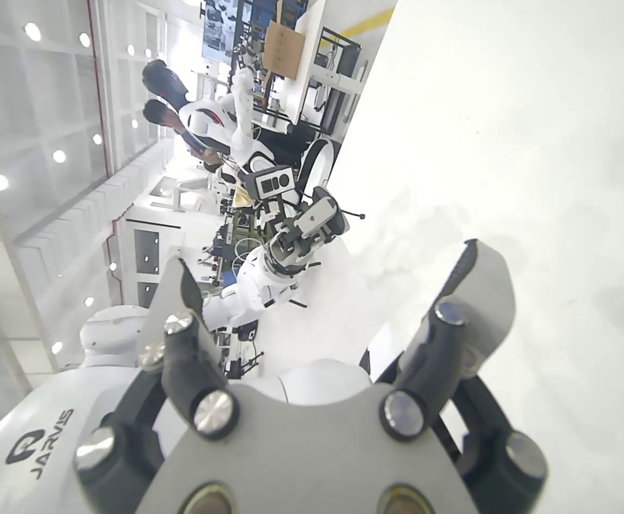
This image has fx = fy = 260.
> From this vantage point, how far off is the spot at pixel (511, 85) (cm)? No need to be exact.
About 24 centimeters.
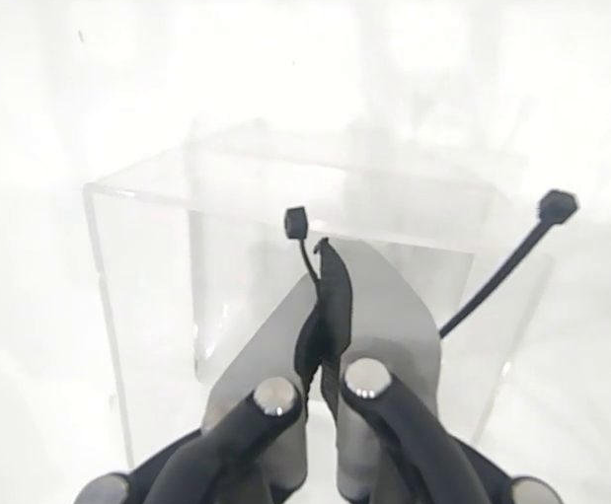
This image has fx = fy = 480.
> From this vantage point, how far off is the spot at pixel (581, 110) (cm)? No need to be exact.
About 10 centimeters.
